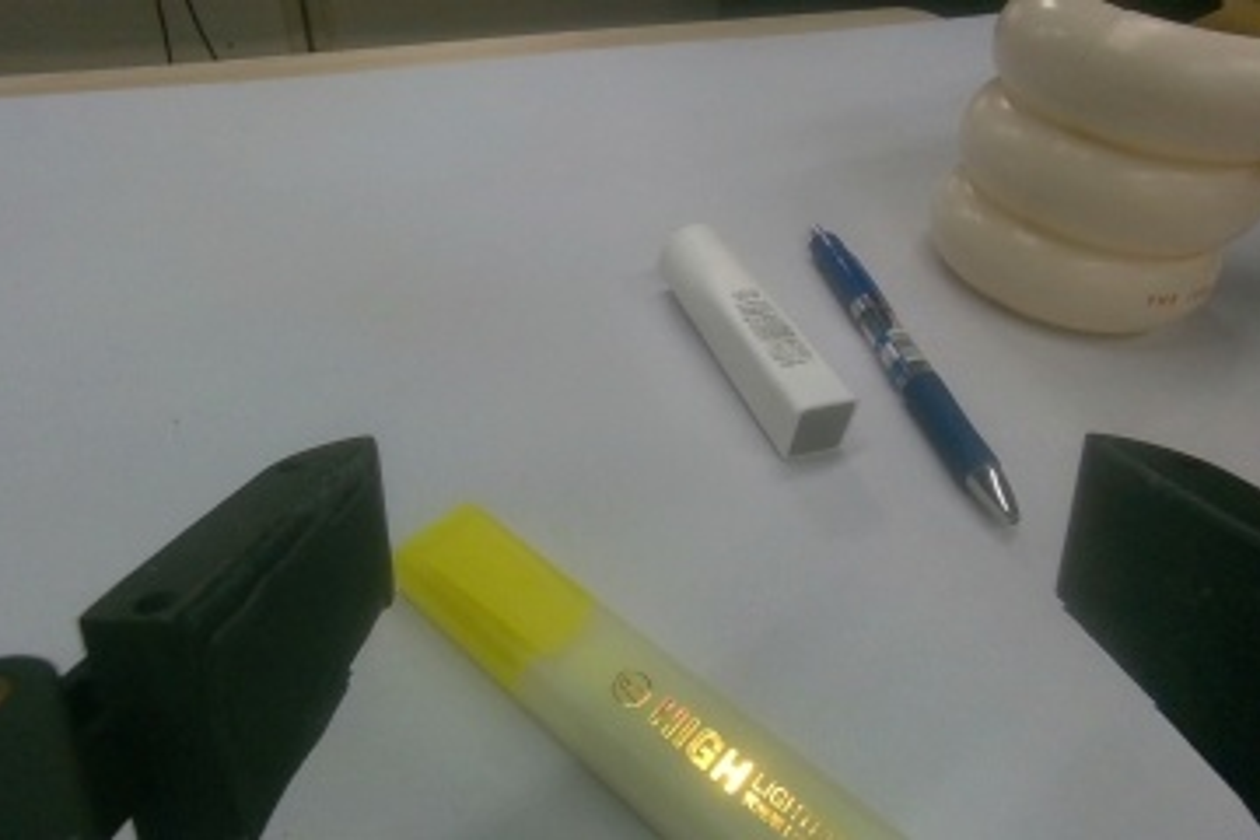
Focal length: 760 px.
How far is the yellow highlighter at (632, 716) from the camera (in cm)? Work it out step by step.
Actual span ≈ 2.3 cm
Edges: (593, 767), (675, 662)
Span in pixels = √((675 − 593)² + (767 − 662)²) = 133 px
Depth = focal length × actual span ÷ span in pixels = 760 × 2.3 ÷ 133 = 13.1 cm
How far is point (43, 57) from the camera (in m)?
1.167
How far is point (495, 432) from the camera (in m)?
0.202
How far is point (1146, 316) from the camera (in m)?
0.255
